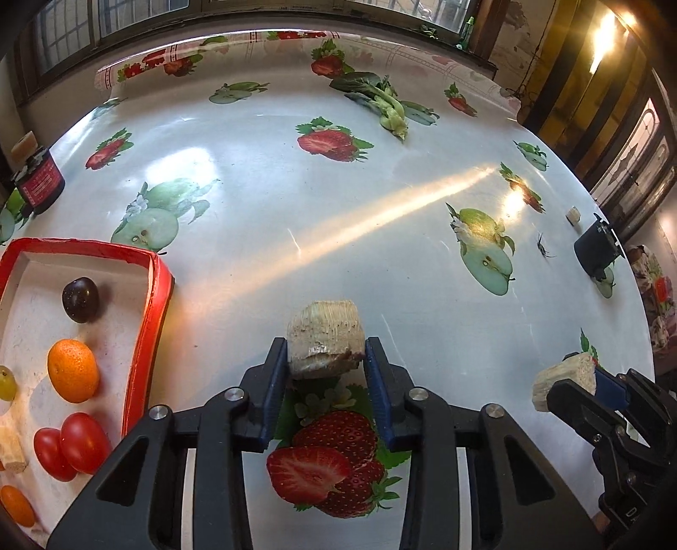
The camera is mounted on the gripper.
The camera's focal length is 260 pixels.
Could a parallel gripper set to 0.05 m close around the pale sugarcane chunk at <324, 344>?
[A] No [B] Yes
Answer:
B
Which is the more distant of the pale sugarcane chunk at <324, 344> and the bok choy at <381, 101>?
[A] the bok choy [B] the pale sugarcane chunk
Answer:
A
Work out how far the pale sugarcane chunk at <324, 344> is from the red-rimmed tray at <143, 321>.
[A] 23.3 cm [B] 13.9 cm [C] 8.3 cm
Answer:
C
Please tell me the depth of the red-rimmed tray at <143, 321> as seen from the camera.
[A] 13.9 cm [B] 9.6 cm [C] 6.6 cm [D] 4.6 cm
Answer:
B
